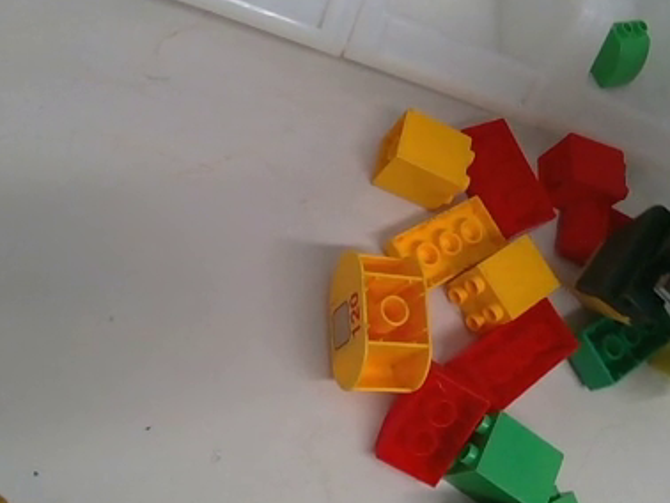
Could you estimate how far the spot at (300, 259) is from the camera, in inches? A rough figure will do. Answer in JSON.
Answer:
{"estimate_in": 13}
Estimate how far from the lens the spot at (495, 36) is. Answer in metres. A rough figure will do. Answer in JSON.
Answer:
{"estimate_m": 0.44}
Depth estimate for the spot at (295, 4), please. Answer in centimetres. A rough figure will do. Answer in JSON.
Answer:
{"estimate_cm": 34}
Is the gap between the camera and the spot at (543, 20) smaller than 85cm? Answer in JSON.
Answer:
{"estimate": true}
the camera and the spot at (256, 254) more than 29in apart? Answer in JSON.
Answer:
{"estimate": false}
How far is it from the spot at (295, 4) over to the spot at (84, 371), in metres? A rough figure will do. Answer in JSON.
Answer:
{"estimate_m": 0.20}
